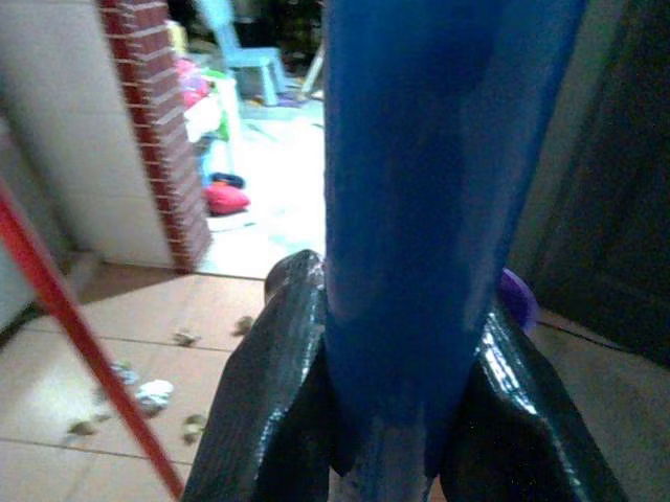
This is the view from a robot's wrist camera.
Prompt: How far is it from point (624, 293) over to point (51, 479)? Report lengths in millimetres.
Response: 1264 mm.

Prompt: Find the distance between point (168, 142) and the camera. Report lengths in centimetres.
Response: 107.4 cm.

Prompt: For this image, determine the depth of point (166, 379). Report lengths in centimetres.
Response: 97.1 cm.

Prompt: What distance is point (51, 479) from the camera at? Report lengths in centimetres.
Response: 81.5 cm.

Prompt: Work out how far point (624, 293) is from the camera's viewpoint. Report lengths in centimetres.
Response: 96.2 cm.

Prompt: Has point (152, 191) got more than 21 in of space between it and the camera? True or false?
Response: True.

